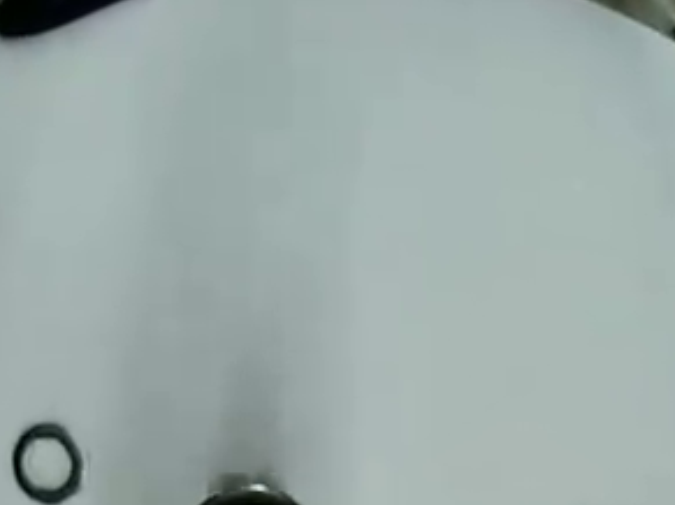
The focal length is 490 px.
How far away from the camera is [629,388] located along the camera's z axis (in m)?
0.228

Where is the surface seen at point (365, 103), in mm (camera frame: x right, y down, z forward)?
(17, -81, 259)

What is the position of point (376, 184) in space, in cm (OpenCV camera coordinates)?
(2.0, -3.4, 24.1)

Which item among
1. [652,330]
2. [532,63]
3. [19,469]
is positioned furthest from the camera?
[532,63]

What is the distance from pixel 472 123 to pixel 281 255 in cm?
13.6

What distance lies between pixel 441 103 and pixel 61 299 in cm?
22.4

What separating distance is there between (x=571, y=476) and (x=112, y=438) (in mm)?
215

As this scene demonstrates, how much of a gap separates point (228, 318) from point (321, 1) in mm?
212

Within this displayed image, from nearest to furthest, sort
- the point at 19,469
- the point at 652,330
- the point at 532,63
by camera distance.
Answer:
the point at 19,469, the point at 652,330, the point at 532,63

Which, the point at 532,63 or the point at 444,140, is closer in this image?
the point at 444,140

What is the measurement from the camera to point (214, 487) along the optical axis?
176 mm

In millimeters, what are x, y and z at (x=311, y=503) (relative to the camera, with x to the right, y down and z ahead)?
(-7, 101, 181)

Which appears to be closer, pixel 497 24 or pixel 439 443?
pixel 439 443

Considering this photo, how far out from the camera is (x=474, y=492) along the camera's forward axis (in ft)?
0.637

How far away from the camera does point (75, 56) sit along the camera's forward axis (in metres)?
0.246

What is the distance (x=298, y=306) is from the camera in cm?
21.1

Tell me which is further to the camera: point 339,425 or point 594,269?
point 594,269

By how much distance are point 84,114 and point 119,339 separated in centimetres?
12.7

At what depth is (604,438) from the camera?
215 millimetres

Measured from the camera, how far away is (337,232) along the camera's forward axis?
227 mm

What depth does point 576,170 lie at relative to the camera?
272 millimetres

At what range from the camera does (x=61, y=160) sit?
0.719ft

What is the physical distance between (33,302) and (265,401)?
115 millimetres
